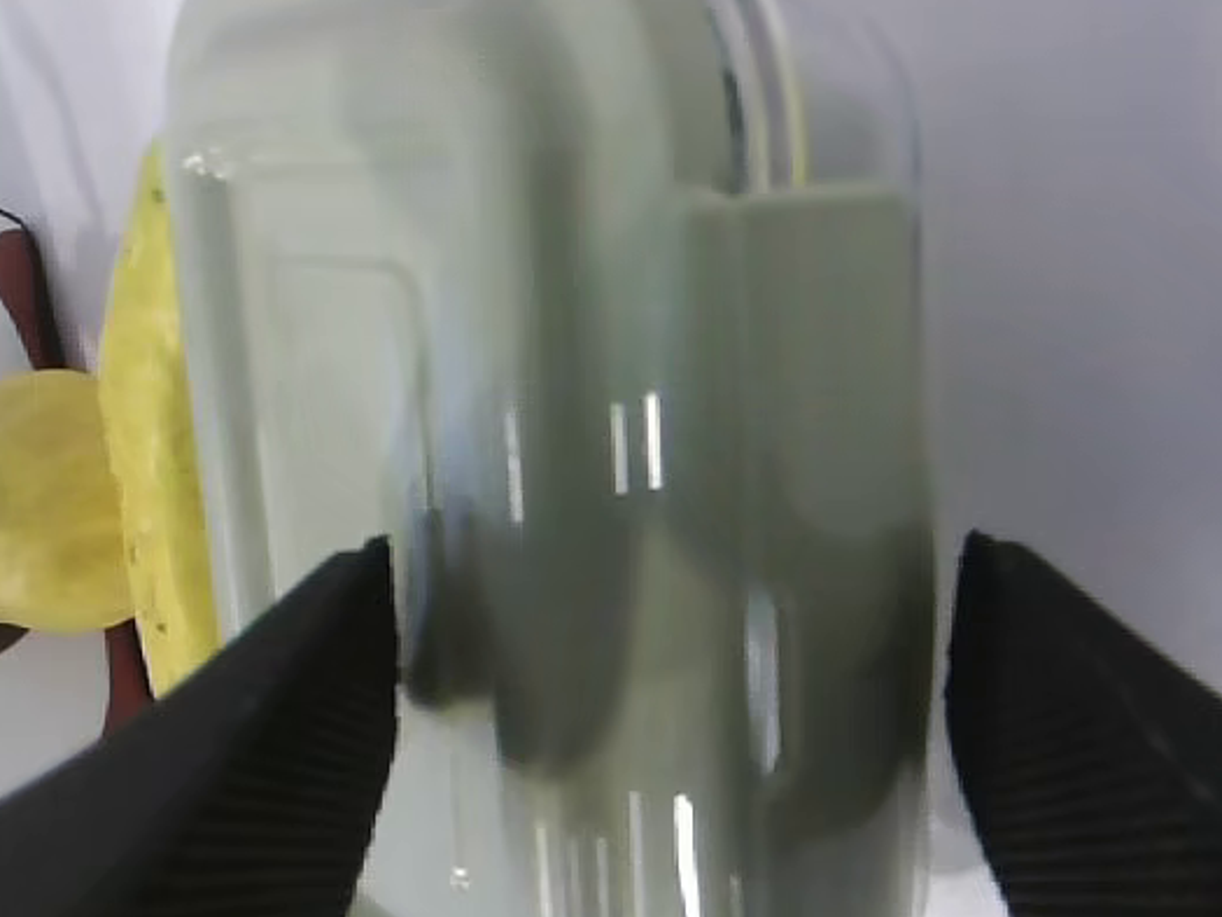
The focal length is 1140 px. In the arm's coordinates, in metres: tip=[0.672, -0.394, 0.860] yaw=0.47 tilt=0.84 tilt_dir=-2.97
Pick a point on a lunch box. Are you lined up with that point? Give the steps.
Lunch box: at (560, 421)
Going straight down, the gripper lands at: (668, 616)
Gap right in the image ≈ 0.004 m
Gap up in the image ≈ 0.025 m
Image right, in the arm's axes = (cos(yaw), sin(yaw)) = (cos(0.47), sin(0.47)) = (0.892, 0.453)
Image up, in the arm's axes = (-sin(yaw), cos(yaw)) = (-0.453, 0.892)
Move = gap right · image right + gap up · image up = 0.004 · (0.892, 0.453) + 0.025 · (-0.453, 0.892) = (-0.008, 0.024) m
Goal = tip + move = (0.672, -0.394) + (-0.008, 0.024) = (0.664, -0.370) m
Length of the move = √((-0.008)² + 0.024²) = 0.025 m
Lined up (within 0.02 m)? 0.025 ≥ 0.02, so no
